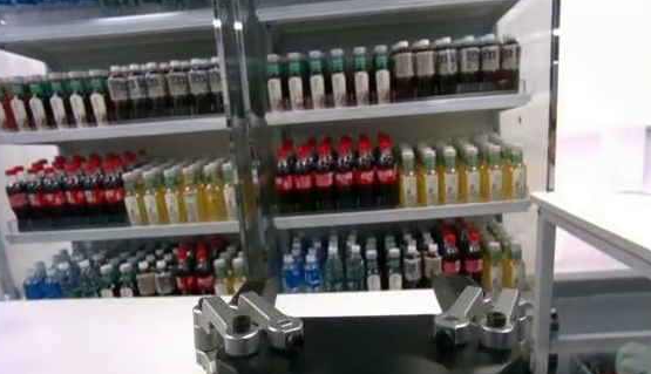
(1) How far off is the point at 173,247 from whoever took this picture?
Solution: around 163.0 centimetres
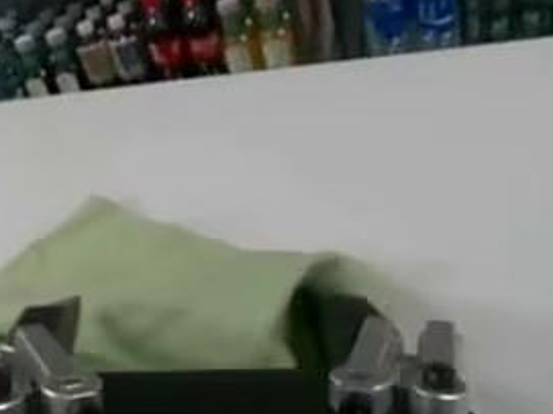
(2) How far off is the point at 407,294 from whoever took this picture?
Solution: around 24.7 centimetres
